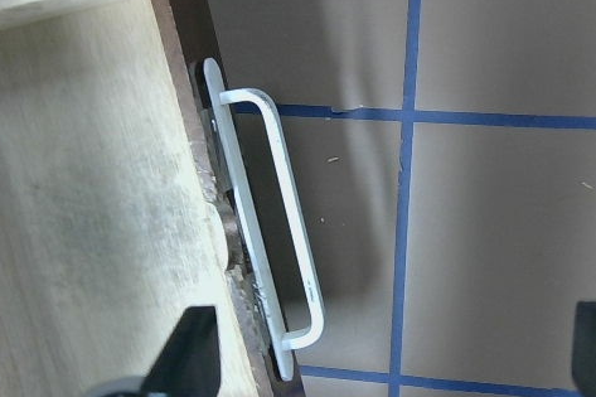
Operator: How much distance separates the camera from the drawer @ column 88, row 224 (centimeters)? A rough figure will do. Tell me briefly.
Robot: In camera coordinates, the drawer @ column 88, row 224 has a depth of 40 centimeters.
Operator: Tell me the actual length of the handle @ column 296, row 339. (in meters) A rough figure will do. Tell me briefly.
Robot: The physical length of the handle @ column 296, row 339 comes to roughly 0.16 meters.
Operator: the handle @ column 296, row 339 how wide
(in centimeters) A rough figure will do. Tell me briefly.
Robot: The handle @ column 296, row 339 is roughly 4 centimeters across.
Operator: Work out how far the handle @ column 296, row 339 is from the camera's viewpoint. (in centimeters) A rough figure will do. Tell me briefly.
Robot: The depth of the handle @ column 296, row 339 is 36 centimeters.
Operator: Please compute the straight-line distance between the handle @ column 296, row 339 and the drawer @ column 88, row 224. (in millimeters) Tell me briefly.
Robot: Between the handle @ column 296, row 339 and the drawer @ column 88, row 224, the distance is 162 millimeters.
